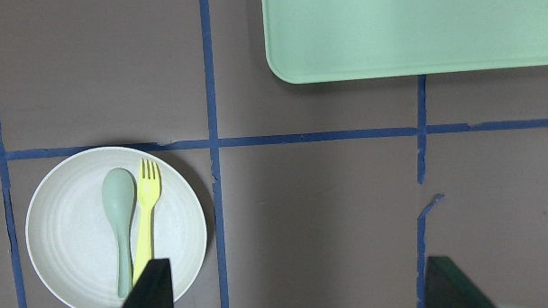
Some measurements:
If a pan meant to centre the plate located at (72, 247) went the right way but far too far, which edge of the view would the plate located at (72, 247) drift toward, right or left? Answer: Right
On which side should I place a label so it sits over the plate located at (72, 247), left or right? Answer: Left
